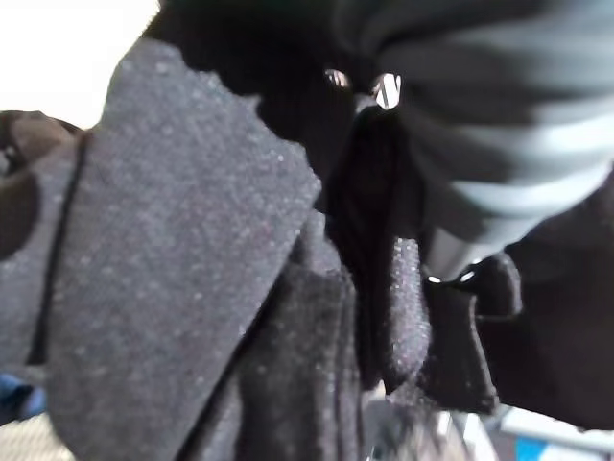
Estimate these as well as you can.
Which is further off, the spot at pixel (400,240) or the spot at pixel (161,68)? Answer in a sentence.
Between the spot at pixel (400,240) and the spot at pixel (161,68), the greater distance from the camera belongs to the spot at pixel (400,240).
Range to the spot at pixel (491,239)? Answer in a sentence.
The spot at pixel (491,239) appears at a camera distance of 71 mm.
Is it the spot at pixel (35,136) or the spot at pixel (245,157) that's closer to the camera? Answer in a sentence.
Of the spot at pixel (35,136) and the spot at pixel (245,157), the lower depth value goes to the spot at pixel (245,157).
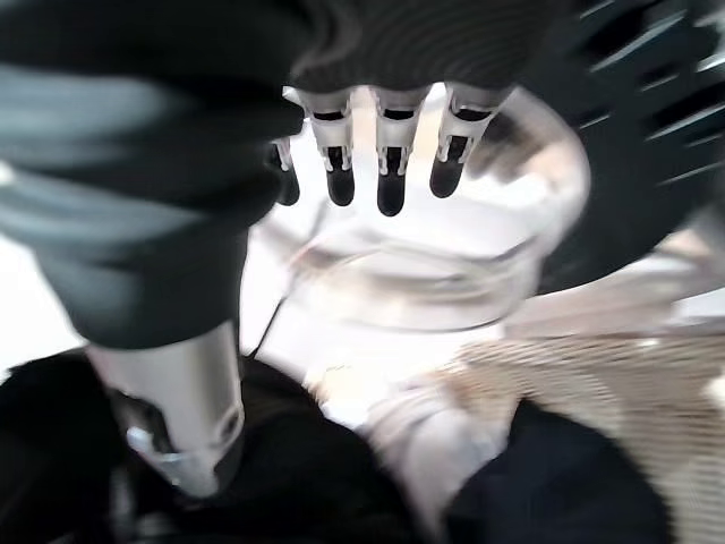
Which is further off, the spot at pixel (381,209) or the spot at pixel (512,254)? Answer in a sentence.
Between the spot at pixel (381,209) and the spot at pixel (512,254), the greater distance from the camera belongs to the spot at pixel (512,254).
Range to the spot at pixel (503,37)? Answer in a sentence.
The spot at pixel (503,37) appears at a camera distance of 65 mm.
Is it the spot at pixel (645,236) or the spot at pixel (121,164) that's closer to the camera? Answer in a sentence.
Of the spot at pixel (645,236) and the spot at pixel (121,164), the lower depth value goes to the spot at pixel (121,164).
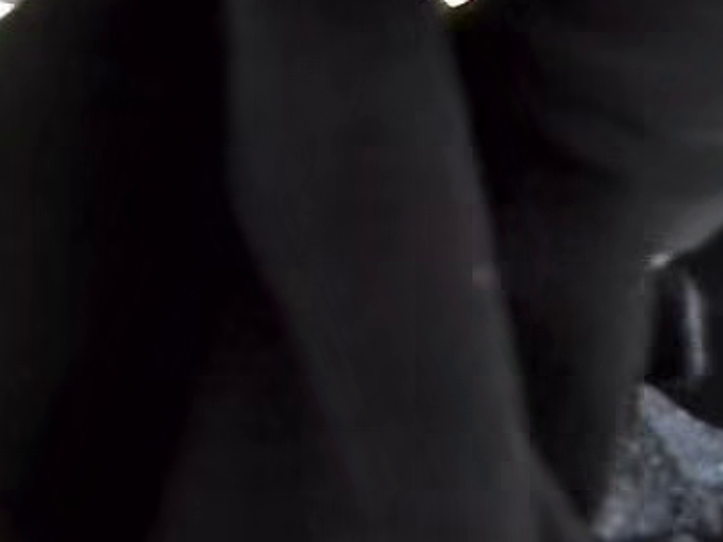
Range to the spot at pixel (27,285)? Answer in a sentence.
The spot at pixel (27,285) appears at a camera distance of 49 mm.
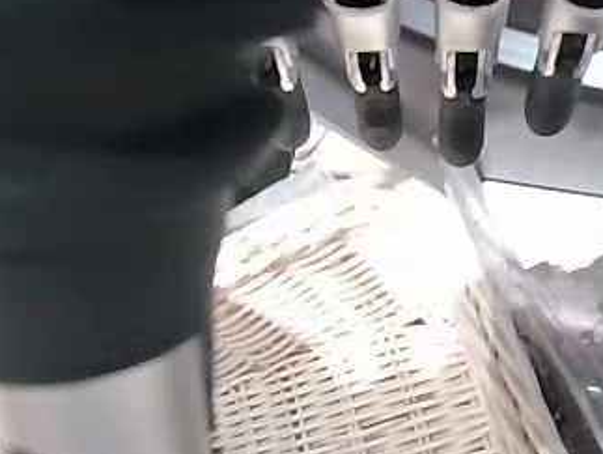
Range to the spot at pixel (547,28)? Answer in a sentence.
The spot at pixel (547,28) appears at a camera distance of 145 mm.
